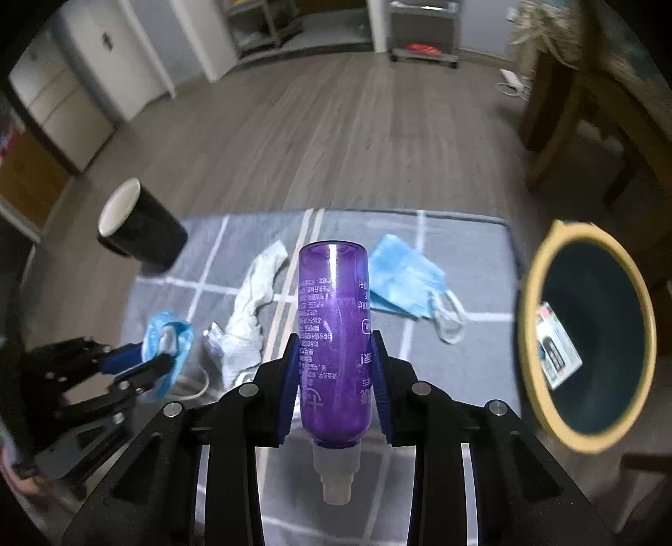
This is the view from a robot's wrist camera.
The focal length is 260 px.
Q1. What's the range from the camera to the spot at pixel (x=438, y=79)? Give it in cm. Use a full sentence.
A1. The photo places the spot at pixel (x=438, y=79) at a depth of 80.1 cm.

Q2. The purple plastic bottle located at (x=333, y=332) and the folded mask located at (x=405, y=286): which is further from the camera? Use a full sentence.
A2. Between the purple plastic bottle located at (x=333, y=332) and the folded mask located at (x=405, y=286), the greater distance from the camera belongs to the folded mask.

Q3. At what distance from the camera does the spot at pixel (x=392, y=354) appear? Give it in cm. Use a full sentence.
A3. Judging by eye, the spot at pixel (x=392, y=354) is 22.5 cm from the camera.

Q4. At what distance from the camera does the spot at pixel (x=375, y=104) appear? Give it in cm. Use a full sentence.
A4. In camera coordinates, the spot at pixel (x=375, y=104) has a depth of 75.2 cm.

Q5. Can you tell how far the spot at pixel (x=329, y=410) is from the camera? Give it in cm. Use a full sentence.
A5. The estimated depth of the spot at pixel (x=329, y=410) from the camera is 9.3 cm.

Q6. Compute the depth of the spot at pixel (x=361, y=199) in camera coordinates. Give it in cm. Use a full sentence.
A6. The camera is separated from the spot at pixel (x=361, y=199) by 58.5 cm.

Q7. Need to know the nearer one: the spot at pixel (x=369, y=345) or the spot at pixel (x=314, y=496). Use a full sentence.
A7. Measured from the camera, the closer of the spot at pixel (x=369, y=345) and the spot at pixel (x=314, y=496) is the spot at pixel (x=369, y=345).

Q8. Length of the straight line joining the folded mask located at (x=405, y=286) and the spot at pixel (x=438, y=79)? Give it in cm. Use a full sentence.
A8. Measured in 3D, the distance from the folded mask located at (x=405, y=286) to the spot at pixel (x=438, y=79) is 109.0 cm.

